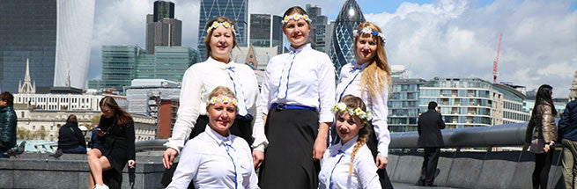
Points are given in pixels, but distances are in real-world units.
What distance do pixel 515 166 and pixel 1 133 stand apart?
7331mm

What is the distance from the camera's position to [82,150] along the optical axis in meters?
15.4

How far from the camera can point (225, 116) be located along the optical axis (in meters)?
4.23

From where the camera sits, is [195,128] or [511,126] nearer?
[195,128]

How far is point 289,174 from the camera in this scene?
4.43 m

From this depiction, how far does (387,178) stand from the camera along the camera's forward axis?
457cm

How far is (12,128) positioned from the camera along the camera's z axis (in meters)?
10.6

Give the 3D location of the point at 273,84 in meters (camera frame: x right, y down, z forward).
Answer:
(-0.10, -0.06, 4.78)

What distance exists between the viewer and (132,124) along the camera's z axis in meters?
8.44

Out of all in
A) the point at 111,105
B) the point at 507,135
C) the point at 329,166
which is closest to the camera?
the point at 329,166

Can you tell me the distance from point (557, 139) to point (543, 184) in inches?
22.5

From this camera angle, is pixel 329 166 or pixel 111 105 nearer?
pixel 329 166

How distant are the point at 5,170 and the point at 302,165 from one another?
7607 mm

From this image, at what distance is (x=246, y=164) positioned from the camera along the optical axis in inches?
169

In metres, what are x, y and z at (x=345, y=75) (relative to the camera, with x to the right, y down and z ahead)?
(0.39, -0.13, 4.98)

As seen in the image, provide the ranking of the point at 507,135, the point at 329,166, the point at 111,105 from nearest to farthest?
1. the point at 329,166
2. the point at 111,105
3. the point at 507,135

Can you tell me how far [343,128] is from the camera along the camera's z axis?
14.6ft

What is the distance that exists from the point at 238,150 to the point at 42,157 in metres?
15.6

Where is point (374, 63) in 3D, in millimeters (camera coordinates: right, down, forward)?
(580, -207, 4844)

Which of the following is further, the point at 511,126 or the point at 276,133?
the point at 511,126

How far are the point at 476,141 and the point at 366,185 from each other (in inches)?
273

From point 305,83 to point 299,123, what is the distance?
281 mm

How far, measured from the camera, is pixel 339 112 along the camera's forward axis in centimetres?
445
